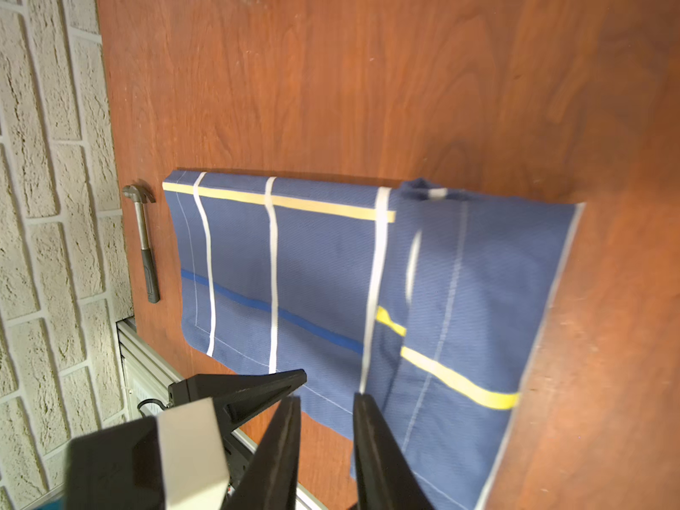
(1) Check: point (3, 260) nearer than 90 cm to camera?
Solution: Yes.
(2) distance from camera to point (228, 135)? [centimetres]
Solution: Depth: 27.2 cm.
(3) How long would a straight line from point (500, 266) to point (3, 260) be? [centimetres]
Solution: Approximately 64.2 cm.
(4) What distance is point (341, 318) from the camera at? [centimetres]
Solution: Close to 23.6 cm.
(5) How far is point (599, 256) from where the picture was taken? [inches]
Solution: Roughly 5.7 in from the viewpoint.
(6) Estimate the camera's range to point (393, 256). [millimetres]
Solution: It's about 189 mm away.
